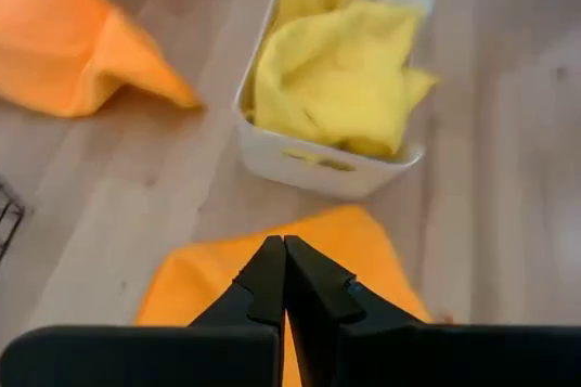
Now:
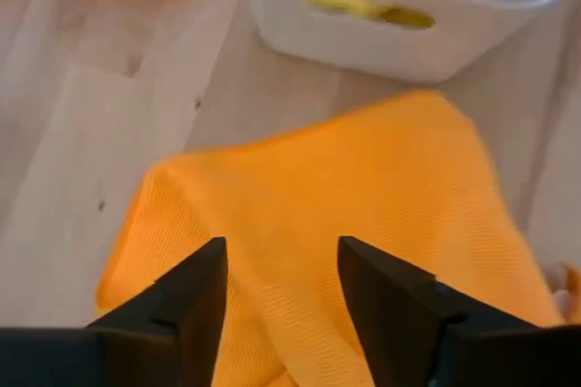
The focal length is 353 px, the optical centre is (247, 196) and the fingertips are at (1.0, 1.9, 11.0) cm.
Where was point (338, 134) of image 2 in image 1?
[301, 232]
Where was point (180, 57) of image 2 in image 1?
[186, 177]
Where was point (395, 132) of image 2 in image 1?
[337, 231]
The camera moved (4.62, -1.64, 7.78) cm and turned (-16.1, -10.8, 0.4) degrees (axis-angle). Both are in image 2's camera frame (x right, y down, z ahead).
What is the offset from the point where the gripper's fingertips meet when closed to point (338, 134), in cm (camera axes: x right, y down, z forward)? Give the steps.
In image 1: (301, 232)
Lens distortion: small
Corrected for the turn = (301, 232) rotated by (16.1, 10.8, -0.4) degrees = (373, 130)
Parallax in x = 373 - 338 = 35 px
Pixels from centre = 373 - 247 = 126 px
Depth = (focal length * move right - pixels from centre * move ahead) / parallax = (353 * 4.62 - 126 * 7.78) / 35 = (1630.86 - 980.28) / 35 = 650.58 / 35 = 18.6 cm
Right of the camera = (x - centre x) * depth / focal length = (338 - 247) * 18.6 / 353 = 4.8 cm
Down from the camera = (y - centre y) * depth / focal length = (134 - 196) * 18.6 / 353 = -3.3 cm
From the fingertips = (right, down, depth) - fingertips = (4.8, -3.3, 18.6) - (1.0, 1.9, 11.0) = (3.8, -5.2, 7.6) cm
Would the fingertips close on that exact spot? no
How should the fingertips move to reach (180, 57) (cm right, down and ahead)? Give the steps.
In image 1: (186, 177)
Lens distortion: small
Corrected for the turn = (186, 177) rotated by (16.1, 10.8, -0.4) degrees = (252, 74)
Parallax in x = 252 - 180 = 72 px
Pixels from centre = 252 - 247 = 5 px
Depth = (focal length * move right - pixels from centre * move ahead) / parallax = (353 * 4.62 - 5 * 7.78) / 72 = (1630.86 - 38.9) / 72 = 1591.96 / 72 = 22.1 cm
Right of the camera = (x - centre x) * depth / focal length = (180 - 247) * 22.1 / 353 = -4.2 cm
Down from the camera = (y - centre y) * depth / focal length = (57 - 196) * 22.1 / 353 = -8.7 cm
From the fingertips = (right, down, depth) - fingertips = (-4.2, -8.7, 22.1) - (1.0, 1.9, 11.0) = (-5.2, -10.6, 11.1) cm
Would the fingertips close on that exact spot? no
